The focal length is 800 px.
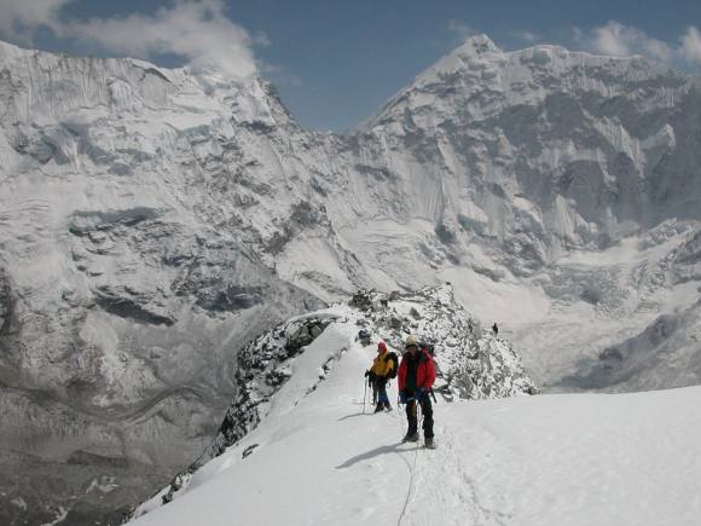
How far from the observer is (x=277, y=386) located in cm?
5810

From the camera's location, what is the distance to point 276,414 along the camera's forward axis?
51.3m

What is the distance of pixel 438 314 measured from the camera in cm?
7000

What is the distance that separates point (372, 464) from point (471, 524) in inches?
250

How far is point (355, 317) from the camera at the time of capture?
61.8 metres

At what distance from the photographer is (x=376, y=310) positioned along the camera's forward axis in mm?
65404

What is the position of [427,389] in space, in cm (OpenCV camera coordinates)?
(239, 396, 2489)

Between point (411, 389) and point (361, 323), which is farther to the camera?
point (361, 323)

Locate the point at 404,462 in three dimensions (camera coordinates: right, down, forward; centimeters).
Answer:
(153, 567, 2271)

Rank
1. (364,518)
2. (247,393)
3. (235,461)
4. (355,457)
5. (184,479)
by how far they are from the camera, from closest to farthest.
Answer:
(364,518), (355,457), (235,461), (184,479), (247,393)

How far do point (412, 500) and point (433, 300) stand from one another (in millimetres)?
54562

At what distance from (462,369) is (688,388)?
34677 millimetres

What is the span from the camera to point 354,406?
40.4m

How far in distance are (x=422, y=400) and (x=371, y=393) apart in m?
19.9

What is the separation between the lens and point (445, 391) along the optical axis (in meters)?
53.3

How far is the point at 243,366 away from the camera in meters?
65.0

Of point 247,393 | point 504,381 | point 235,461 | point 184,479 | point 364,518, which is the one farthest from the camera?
point 504,381

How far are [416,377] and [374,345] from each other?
30962 millimetres

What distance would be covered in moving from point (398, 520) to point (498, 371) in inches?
2364

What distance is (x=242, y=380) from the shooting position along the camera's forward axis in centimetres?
6380

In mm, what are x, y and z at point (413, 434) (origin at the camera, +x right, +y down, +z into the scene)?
(1993, 5392, 25080)

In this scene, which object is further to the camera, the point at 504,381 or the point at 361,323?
the point at 504,381

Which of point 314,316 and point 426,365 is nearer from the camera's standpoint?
point 426,365
